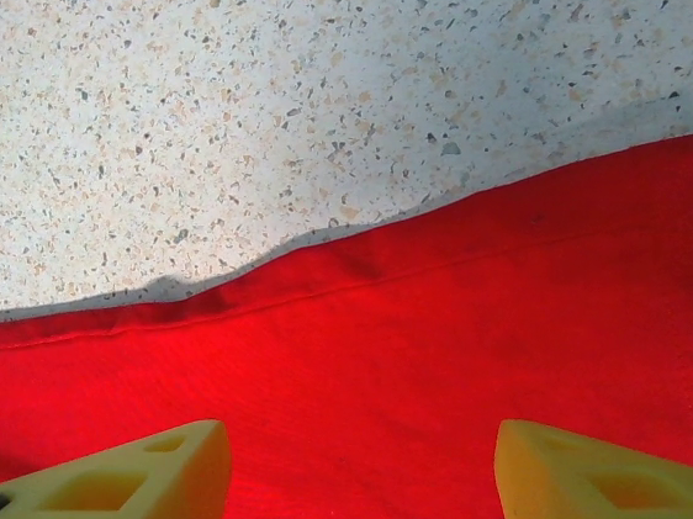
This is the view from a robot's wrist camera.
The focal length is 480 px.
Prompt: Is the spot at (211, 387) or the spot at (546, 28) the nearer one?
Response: The spot at (546, 28) is closer.

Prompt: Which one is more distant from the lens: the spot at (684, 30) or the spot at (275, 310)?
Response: Farther: the spot at (275, 310)

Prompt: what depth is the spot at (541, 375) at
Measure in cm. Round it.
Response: Maybe 13 cm.

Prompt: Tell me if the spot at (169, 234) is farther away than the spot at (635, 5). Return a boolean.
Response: true

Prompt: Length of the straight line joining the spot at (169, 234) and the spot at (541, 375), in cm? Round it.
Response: ~14 cm

